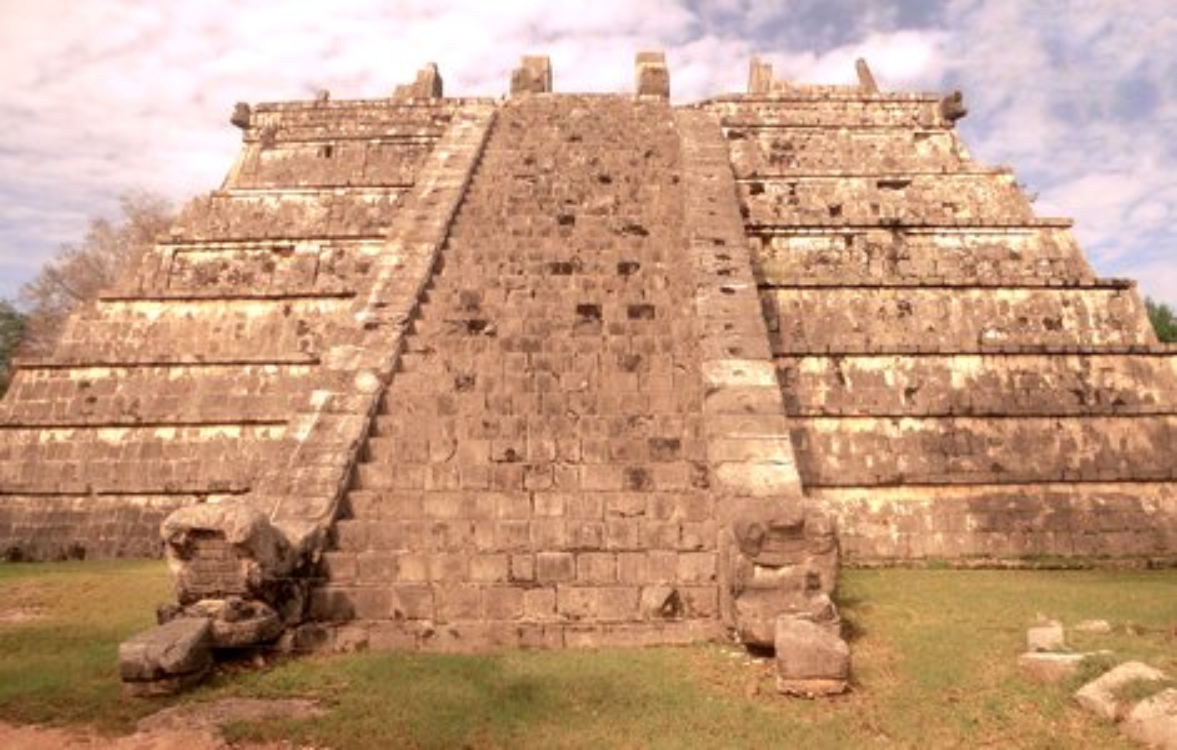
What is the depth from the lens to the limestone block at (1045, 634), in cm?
650.0
